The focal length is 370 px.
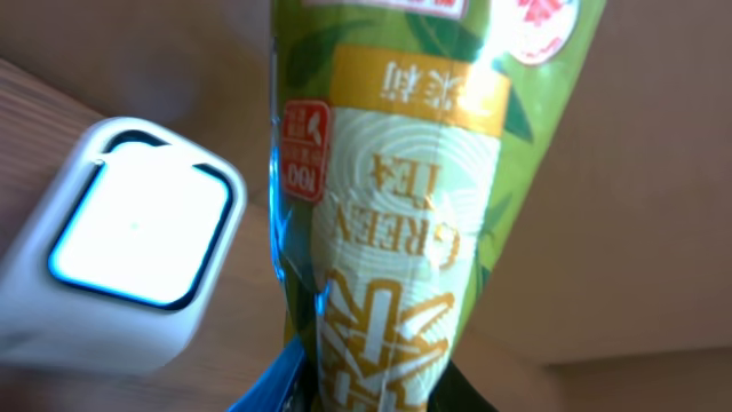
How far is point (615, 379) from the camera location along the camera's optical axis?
0.657 metres

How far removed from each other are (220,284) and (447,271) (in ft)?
0.858

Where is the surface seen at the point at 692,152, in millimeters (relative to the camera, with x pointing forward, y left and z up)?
(276, -248, 39)

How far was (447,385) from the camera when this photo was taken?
6.2cm

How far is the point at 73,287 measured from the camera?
0.172 m

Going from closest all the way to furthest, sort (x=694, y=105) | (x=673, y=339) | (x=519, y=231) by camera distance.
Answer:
(x=694, y=105) → (x=519, y=231) → (x=673, y=339)

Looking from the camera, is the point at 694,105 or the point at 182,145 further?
the point at 694,105

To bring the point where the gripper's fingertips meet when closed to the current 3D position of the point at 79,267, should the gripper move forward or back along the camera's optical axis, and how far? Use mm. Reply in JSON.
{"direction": "forward", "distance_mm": 78}

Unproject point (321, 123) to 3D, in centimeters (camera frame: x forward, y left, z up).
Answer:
(6.1, 0.7, 1.3)

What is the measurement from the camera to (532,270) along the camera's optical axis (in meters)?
0.434

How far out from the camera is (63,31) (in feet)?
0.780

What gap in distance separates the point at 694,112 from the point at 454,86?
0.289 m

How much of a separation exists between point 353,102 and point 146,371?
0.806 feet

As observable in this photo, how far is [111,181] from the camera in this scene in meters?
0.186

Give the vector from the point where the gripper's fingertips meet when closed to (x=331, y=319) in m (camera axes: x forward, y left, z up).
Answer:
(-0.032, 0.005, 0.015)

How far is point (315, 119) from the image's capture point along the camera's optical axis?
0.203ft

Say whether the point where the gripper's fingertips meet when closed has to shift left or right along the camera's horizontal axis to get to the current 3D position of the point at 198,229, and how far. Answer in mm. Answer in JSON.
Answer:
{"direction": "left", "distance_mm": 94}

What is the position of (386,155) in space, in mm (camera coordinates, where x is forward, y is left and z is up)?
(58, -4, 8)

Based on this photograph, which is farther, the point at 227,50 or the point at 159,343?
the point at 227,50

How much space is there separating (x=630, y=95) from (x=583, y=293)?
313mm

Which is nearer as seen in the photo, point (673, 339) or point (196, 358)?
point (196, 358)

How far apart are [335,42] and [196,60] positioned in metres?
0.231

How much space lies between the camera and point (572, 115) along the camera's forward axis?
10.15 inches

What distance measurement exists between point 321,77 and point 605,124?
0.896 feet

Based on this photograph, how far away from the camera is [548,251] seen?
0.400 meters

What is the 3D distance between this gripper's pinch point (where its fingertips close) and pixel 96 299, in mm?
154

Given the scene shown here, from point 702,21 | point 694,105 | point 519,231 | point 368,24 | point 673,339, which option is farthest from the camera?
point 673,339
